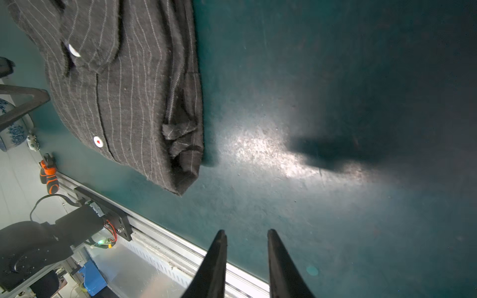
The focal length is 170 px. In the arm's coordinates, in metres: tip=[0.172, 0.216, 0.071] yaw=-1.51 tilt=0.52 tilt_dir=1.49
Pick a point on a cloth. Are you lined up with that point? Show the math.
Cloth: at (116, 48)
Spot straight below the gripper: (275, 181)
Error right in the picture: about -0.118 m
Error up in the picture: about 0.097 m
Picture right, in the arm's axes = (cos(yaw), sin(yaw)) = (cos(-1.51), sin(-1.51)) = (0.061, -0.998)
Picture up, in the arm's axes = (-sin(yaw), cos(yaw)) = (0.998, 0.061)
Move = error right * picture right + error up * picture up = -0.118 * (0.061, -0.998) + 0.097 * (0.998, 0.061) = (0.090, 0.124) m
Goal = tip + move = (0.172, 0.216) + (0.090, 0.124) = (0.262, 0.340) m
Distance to move = sqrt(0.090^2 + 0.124^2) = 0.153 m
Lined up (within 0.02 m)? 0.153 >= 0.02, so no
